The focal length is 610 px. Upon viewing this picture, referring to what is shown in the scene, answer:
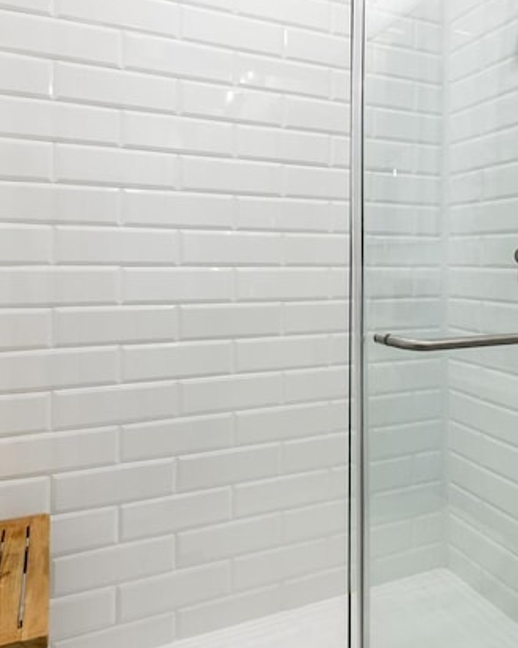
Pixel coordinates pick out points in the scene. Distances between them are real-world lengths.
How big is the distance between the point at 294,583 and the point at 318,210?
45.7 inches

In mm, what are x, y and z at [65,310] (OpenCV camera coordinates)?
(-496, -26, 1607)

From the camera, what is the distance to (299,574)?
1848 mm

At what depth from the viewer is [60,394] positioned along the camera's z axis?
1.60 metres

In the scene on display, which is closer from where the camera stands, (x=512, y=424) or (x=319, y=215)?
(x=512, y=424)

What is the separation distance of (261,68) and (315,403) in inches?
38.9

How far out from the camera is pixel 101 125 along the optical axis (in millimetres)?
1651

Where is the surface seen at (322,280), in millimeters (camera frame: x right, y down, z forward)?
(200, -125, 1878)

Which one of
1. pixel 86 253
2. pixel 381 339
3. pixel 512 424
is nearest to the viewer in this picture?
pixel 381 339

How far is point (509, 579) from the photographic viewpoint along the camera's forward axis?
1.16 m

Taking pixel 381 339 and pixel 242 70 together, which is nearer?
pixel 381 339

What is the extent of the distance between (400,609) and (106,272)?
111 cm

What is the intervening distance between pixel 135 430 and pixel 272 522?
1.69 ft

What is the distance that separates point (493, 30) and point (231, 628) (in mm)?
1650

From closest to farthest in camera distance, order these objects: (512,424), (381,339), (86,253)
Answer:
(381,339), (512,424), (86,253)

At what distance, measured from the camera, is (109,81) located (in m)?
1.66

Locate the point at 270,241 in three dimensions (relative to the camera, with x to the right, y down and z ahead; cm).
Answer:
(4, -23, 182)

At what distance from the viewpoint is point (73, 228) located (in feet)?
5.31

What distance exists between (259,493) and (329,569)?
365 mm

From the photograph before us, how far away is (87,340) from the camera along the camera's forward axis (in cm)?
163

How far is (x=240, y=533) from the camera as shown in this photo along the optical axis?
1777 millimetres

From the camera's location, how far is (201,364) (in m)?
1.74

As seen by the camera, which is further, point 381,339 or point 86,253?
point 86,253
